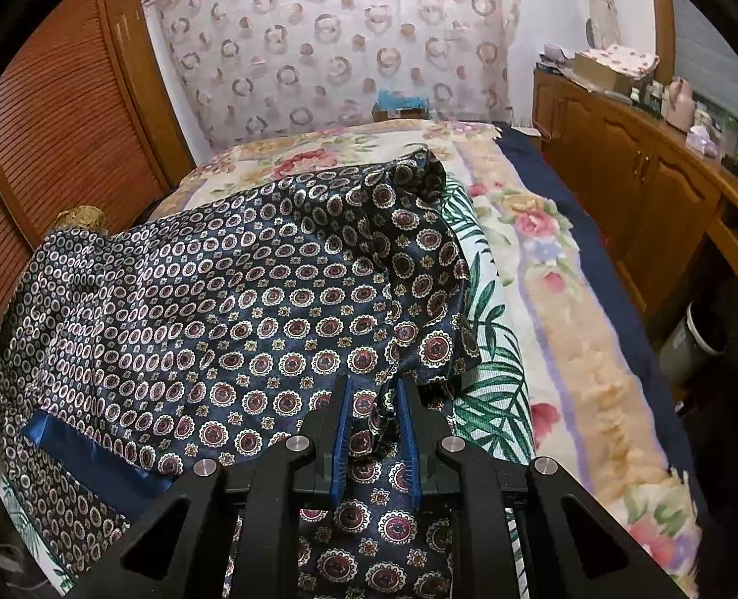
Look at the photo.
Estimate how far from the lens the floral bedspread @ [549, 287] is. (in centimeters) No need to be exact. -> around 55 cm
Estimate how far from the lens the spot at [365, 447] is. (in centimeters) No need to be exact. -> around 12 cm
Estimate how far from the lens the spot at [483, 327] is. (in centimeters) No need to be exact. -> around 17 cm
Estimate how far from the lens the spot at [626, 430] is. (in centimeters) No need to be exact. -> around 34 cm
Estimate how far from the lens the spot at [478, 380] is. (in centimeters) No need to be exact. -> around 15 cm
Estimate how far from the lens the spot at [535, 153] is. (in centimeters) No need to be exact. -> around 96 cm
